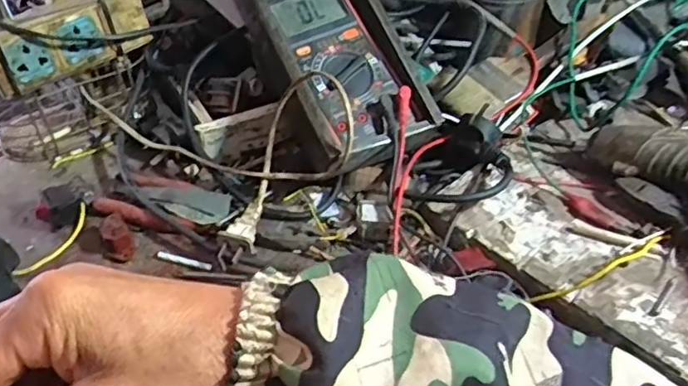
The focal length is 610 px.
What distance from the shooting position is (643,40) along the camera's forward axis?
0.704 m

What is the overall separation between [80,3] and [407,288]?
379 millimetres

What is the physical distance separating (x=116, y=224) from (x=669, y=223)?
41.4 centimetres

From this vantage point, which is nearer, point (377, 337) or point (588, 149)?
point (377, 337)

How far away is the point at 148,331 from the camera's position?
24.0 centimetres

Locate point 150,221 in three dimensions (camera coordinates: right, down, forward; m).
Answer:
(-0.156, 0.023, 0.485)

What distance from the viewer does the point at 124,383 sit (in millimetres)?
234

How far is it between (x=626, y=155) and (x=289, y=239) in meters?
0.272

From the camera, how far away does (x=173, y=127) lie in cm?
55.7

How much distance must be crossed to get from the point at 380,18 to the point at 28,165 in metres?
0.355

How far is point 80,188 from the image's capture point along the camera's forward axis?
0.519 m

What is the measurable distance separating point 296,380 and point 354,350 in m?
0.026

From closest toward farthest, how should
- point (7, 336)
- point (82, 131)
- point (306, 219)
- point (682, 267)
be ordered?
point (7, 336) < point (682, 267) < point (306, 219) < point (82, 131)

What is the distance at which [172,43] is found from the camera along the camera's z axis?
24.21 inches

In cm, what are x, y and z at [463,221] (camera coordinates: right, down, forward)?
(9.1, 2.2, 47.7)

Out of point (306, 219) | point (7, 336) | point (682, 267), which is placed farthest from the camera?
point (306, 219)

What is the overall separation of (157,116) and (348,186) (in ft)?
0.669

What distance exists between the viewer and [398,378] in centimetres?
25.1

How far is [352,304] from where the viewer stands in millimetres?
258

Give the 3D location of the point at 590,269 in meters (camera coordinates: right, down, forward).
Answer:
(0.171, 0.053, 0.440)

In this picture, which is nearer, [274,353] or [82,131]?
[274,353]

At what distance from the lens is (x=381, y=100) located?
20.14 inches

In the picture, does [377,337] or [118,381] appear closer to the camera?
[118,381]
